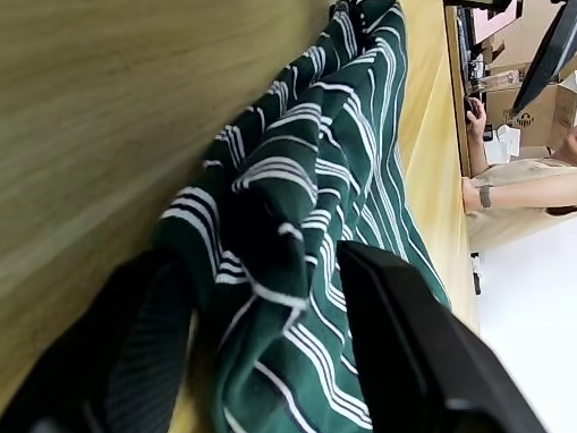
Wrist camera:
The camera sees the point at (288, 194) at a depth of 9cm.
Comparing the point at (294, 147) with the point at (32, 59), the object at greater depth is the point at (294, 147).
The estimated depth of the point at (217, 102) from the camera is 12cm.
